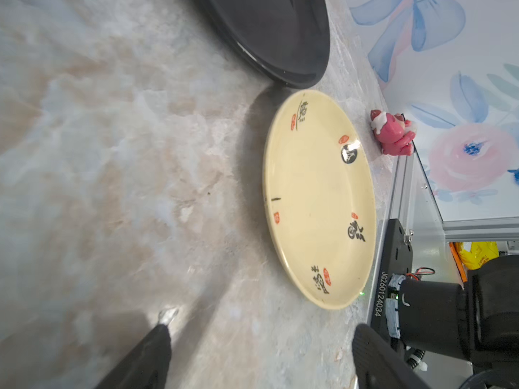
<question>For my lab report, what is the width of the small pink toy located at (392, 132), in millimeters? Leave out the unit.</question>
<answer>53</answer>
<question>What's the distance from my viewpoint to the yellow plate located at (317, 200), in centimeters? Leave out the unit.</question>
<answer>20</answer>
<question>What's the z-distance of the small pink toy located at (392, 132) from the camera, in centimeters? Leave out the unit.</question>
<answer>29</answer>
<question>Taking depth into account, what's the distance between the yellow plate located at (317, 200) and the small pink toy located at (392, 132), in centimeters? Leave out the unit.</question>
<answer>16</answer>
